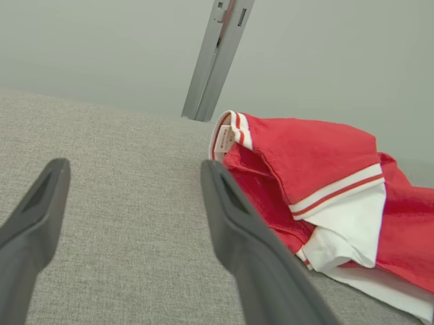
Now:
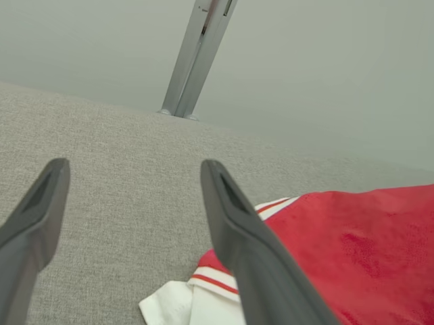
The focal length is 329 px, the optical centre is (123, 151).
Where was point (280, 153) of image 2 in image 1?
hidden
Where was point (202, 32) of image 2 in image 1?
[218, 42]
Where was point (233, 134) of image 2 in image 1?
hidden
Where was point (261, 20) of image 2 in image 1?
[274, 28]
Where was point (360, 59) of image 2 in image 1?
[373, 61]
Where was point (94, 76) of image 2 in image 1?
[116, 86]
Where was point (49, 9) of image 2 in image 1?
[74, 26]
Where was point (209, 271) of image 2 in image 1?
hidden
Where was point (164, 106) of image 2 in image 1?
[183, 113]
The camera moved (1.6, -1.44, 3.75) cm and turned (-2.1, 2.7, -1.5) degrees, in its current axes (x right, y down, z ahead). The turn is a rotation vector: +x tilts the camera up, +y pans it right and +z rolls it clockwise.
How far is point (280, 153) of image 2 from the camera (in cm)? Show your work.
Match in image 1: hidden, so can't triangulate
Estimated depth: about 42.2 cm
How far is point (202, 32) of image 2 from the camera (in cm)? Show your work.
Match in image 1: (218, 42)
Lens distortion: small
With the camera's turn undone = (218, 42) rotated by (2.1, -2.7, 1.5) degrees = (205, 32)
Disparity in x = 205 - 202 = 3 px, too small to triangulate
Estimated depth: about 67.3 cm
